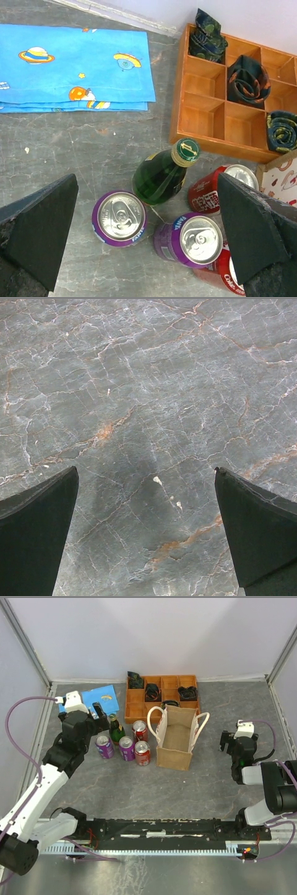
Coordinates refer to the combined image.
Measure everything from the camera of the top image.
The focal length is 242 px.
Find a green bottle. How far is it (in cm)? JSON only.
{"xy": [162, 176], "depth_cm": 28.1}
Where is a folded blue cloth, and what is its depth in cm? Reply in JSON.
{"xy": [72, 67], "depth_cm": 44.2}
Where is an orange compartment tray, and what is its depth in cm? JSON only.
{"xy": [195, 118], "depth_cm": 47.0}
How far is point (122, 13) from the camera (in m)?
0.518
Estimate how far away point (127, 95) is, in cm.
45.1
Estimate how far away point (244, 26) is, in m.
0.501
